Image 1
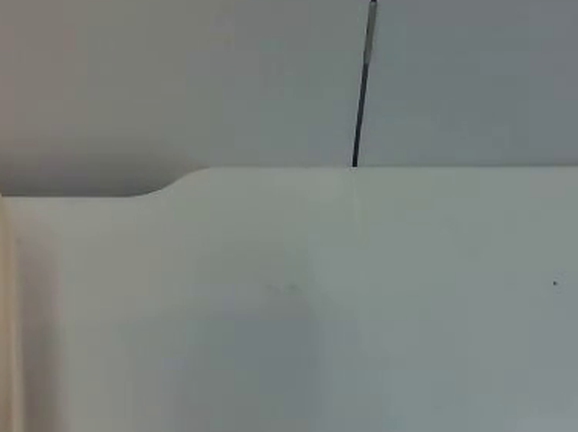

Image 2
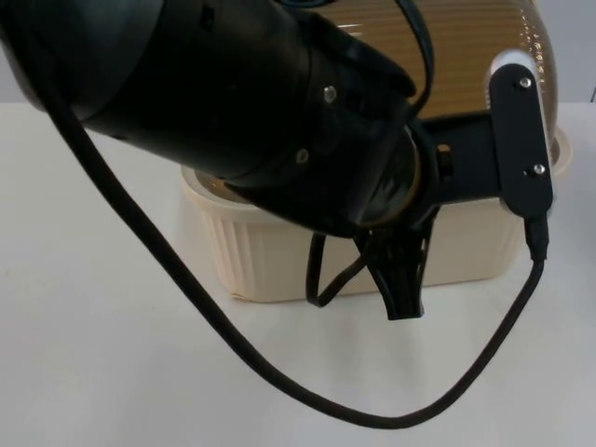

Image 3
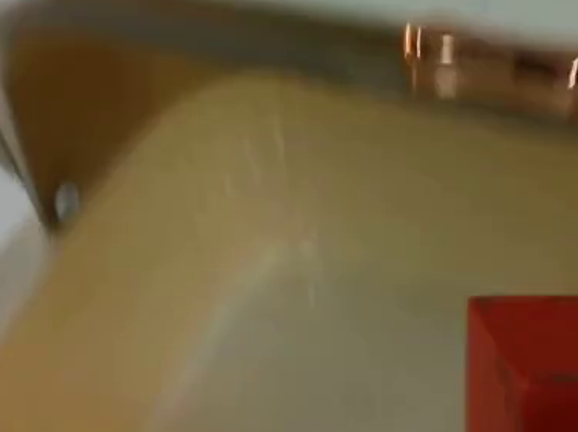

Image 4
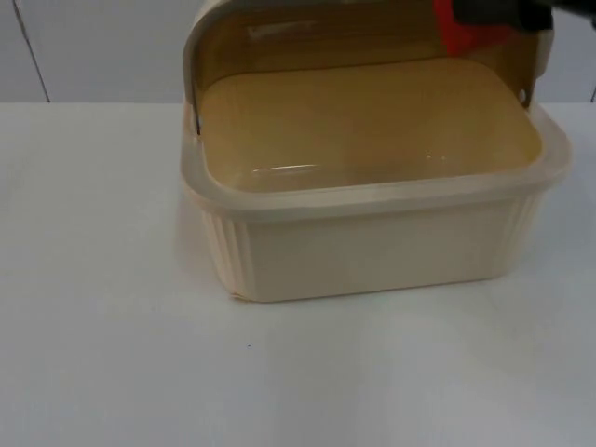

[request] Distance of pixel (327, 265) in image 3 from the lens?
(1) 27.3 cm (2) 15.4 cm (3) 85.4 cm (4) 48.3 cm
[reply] (4)
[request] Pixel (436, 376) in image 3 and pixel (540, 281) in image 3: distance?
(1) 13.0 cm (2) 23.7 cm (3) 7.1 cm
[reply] (3)
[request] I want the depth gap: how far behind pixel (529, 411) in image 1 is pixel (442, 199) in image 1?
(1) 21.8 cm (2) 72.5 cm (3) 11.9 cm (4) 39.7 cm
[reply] (3)
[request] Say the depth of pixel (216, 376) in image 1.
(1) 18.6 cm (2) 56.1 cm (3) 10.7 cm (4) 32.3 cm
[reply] (2)
